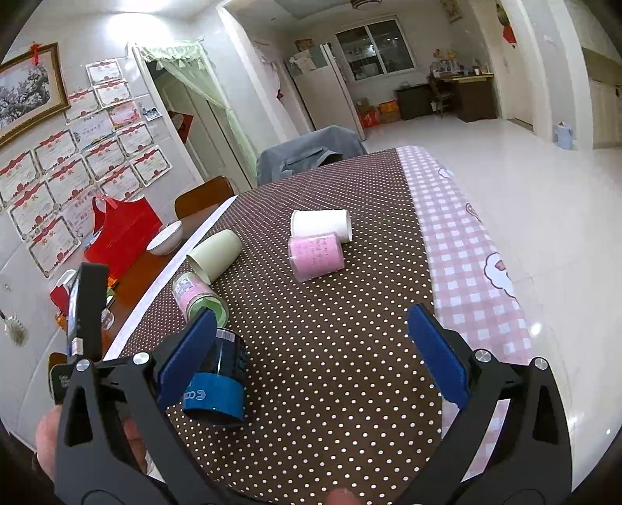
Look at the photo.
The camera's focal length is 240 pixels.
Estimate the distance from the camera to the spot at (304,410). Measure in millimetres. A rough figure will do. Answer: 196 mm
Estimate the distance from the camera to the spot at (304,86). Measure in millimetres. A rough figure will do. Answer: 3197 mm
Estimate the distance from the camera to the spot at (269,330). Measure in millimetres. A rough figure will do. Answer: 304 mm
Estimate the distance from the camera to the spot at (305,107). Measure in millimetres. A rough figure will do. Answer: 3428 mm
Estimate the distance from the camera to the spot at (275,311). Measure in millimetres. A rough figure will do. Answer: 331 mm
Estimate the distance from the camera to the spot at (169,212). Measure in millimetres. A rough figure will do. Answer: 1359 mm
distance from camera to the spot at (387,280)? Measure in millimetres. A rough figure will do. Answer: 295 mm
